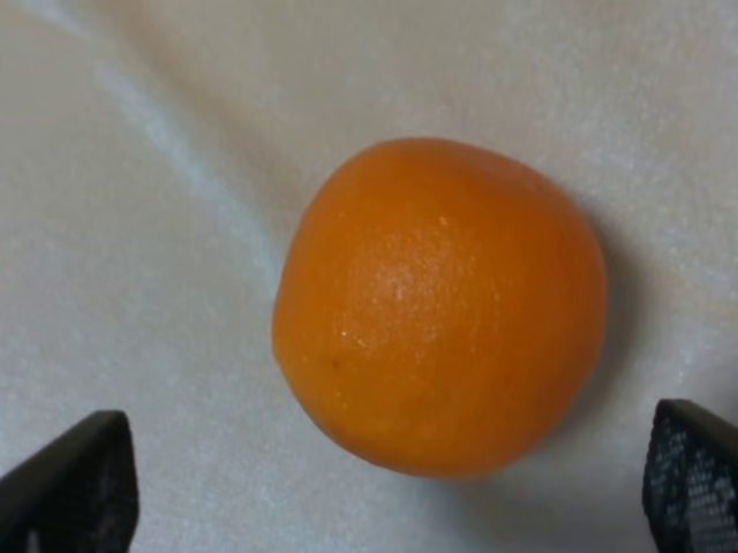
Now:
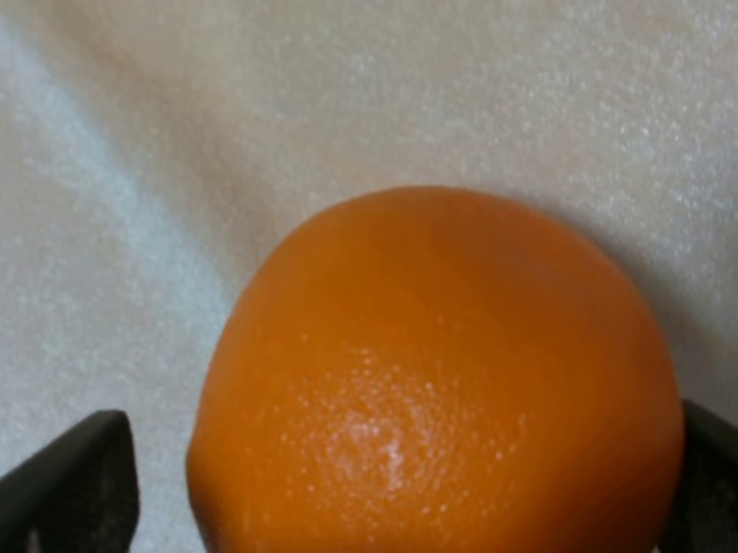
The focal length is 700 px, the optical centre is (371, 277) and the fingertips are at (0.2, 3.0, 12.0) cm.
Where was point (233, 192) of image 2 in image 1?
[269, 172]
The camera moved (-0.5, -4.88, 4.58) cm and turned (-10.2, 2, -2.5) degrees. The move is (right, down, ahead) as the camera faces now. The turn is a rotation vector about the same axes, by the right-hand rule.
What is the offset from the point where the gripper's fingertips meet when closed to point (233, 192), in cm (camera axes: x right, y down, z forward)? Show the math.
Match in image 1: (269, 172)
Lens distortion: small
Without the rotation = (269, 172) rotated by (10.2, -2, 2.5) degrees = (246, 33)
Disparity in y = 33 − 192 = -159 px
Pixels from centre = 33 − 277 = -244 px
Depth = (focal length × move down − pixels from centre × move ahead) / disparity = (700 × (-4.88) − (-244) × 4.58) / (-159) = (-3416 − (-1117.52)) / (-159) = -2298.48 / (-159) = 14.5 cm
Right of the camera = (x − centre x) × depth / focal length = (233 − 371) × 14.5 / 700 = -2.9 cm
Down from the camera = (y − centre y) × depth / focal length = (192 − 277) × 14.5 / 700 = -1.8 cm
From the fingertips = (right, down, depth) − fingertips = (-2.9, -1.8, 14.5) − (0.2, 3.0, 12.0) = (-3.1, -4.8, 2.5) cm
Between the fingers? no
